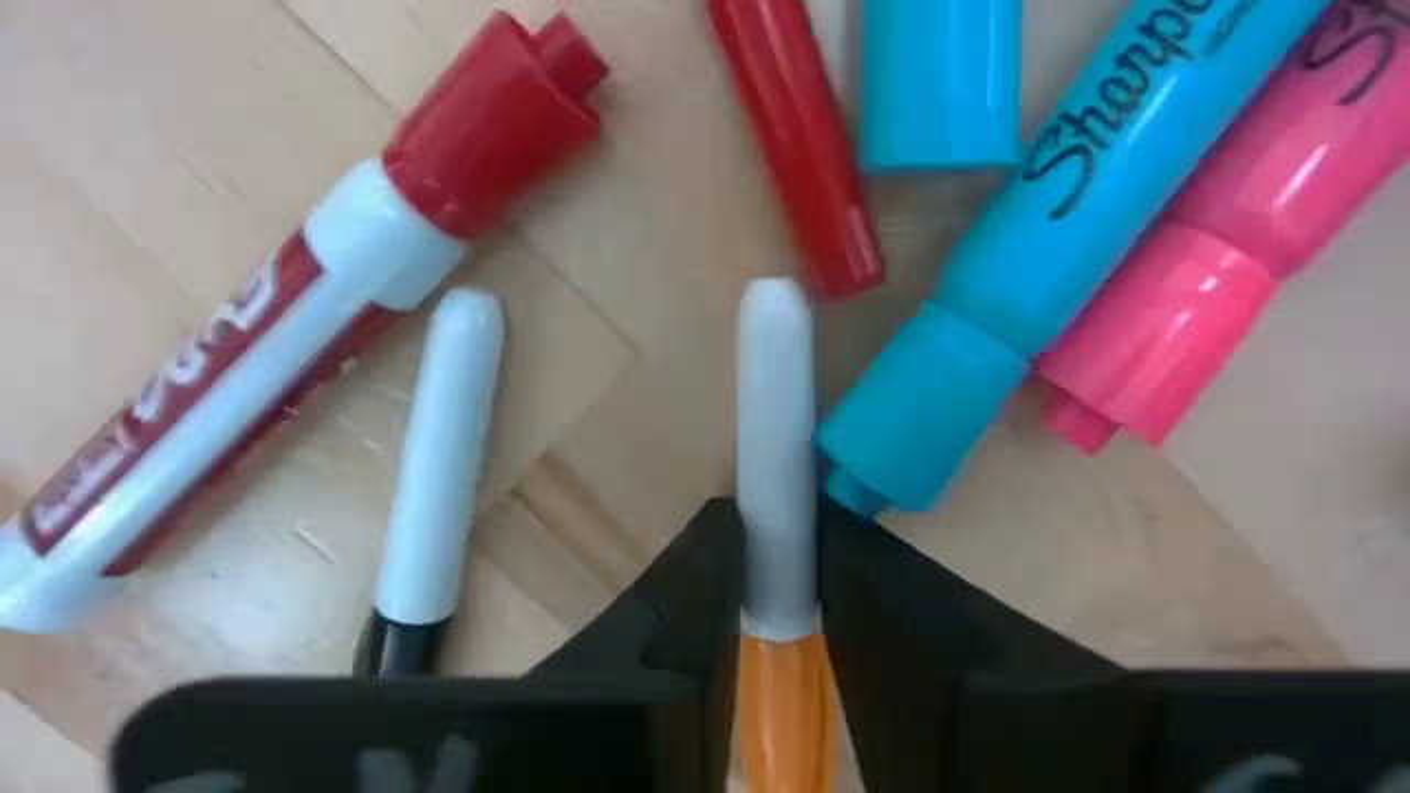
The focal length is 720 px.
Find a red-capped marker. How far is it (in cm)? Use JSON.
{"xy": [829, 208], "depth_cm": 8.7}
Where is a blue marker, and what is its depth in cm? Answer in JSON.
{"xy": [1186, 58], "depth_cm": 7.3}
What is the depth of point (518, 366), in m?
0.105
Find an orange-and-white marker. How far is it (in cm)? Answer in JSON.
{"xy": [785, 670], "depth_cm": 10.1}
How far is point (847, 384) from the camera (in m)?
0.099
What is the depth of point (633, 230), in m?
0.097
